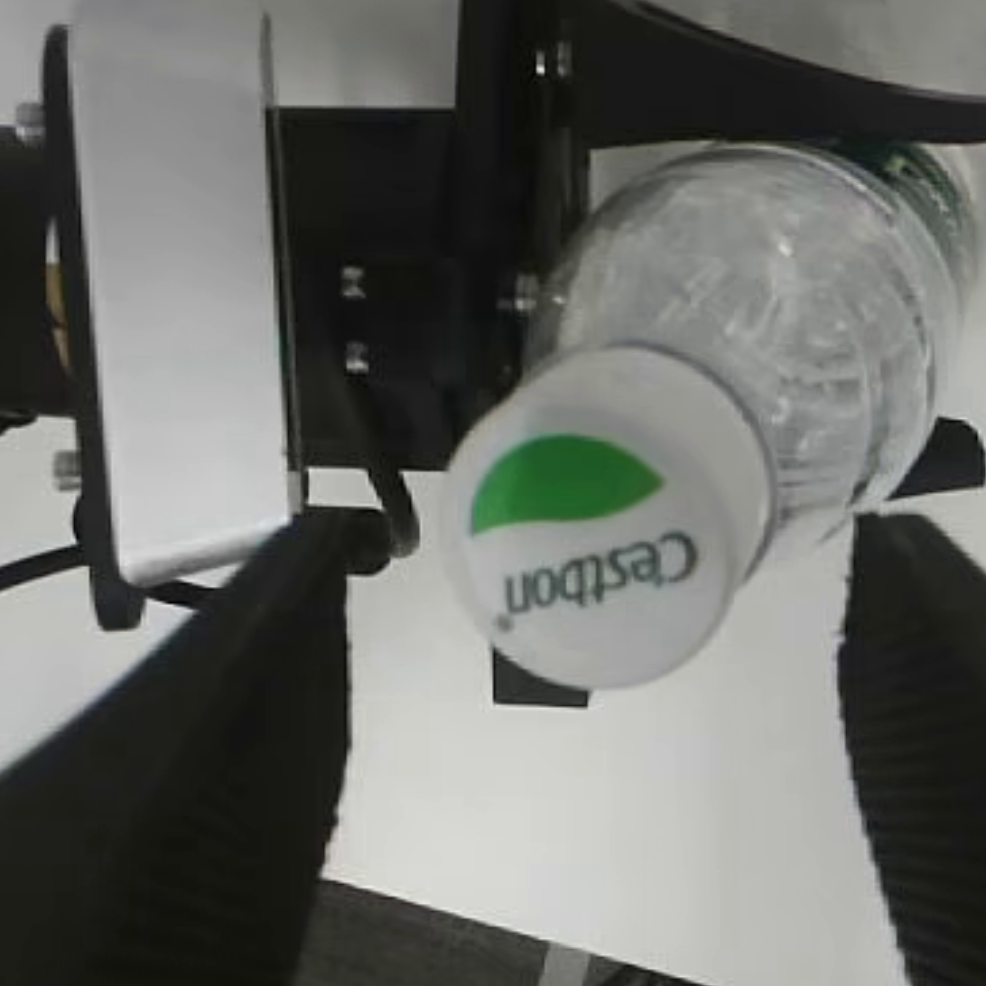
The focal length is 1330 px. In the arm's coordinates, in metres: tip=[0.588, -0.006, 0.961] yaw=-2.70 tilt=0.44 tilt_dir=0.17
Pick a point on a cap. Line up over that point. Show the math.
Cap: at (610, 513)
Going straight down, the gripper lands at: (607, 605)
Offset right in the image ~ 0.000 m
Offset up in the image ~ 0.009 m
Image right, in the arm's axes = (cos(yaw), sin(yaw)) = (cos(-2.70), sin(-2.70)) = (-0.904, -0.427)
Image up, in the arm's axes = (-sin(yaw), cos(yaw)) = (0.427, -0.904)
Move = offset right * image right + offset up * image up = 0.000 * (-0.904, -0.427) + 0.009 * (0.427, -0.904) = (0.004, -0.008) m
Target = tip + move = (0.588, -0.006) + (0.004, -0.008) = (0.592, -0.014) m
Length of the move = sqrt(0.004**2 + (-0.008)**2) = 0.009 m
Already lined up (within 0.02 m)? 0.009 < 0.02, so yes
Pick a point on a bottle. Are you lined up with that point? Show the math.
Bottle: at (781, 307)
Going straight down, the gripper lands at: (607, 605)
Offset right in the image ~ 0.002 m
Offset up in the image ~ 0.016 m
Image right, in the arm's axes = (cos(yaw), sin(yaw)) = (cos(-2.70), sin(-2.70)) = (-0.904, -0.427)
Image up, in the arm's axes = (-sin(yaw), cos(yaw)) = (0.427, -0.904)
Move = offset right * image right + offset up * image up = 0.002 * (-0.904, -0.427) + 0.016 * (0.427, -0.904) = (0.005, -0.015) m
Target = tip + move = (0.588, -0.006) + (0.005, -0.015) = (0.593, -0.021) m
Length of the move = sqrt(0.005**2 + (-0.015)**2) = 0.016 m
Lined up (within 0.02 m)? 0.016 < 0.02, so yes
